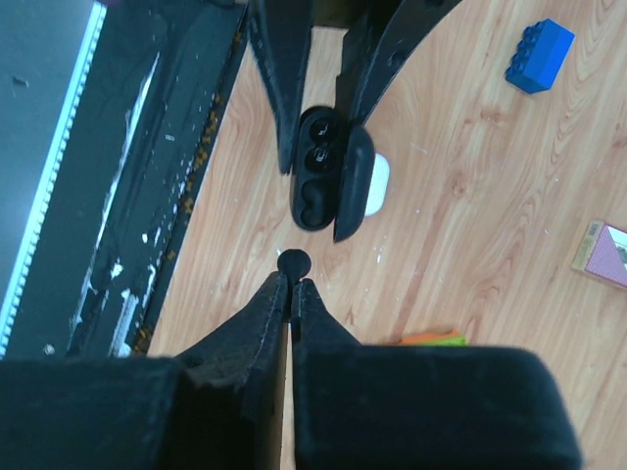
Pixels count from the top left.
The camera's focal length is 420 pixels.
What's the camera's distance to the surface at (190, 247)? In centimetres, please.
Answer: 43.9 centimetres
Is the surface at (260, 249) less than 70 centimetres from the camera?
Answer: yes
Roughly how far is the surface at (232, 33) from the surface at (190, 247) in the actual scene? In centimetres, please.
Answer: 22.0 centimetres
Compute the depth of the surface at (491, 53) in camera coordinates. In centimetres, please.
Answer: 47.1 centimetres
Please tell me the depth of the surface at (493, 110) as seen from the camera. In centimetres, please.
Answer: 48.2 centimetres
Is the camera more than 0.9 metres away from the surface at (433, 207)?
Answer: no
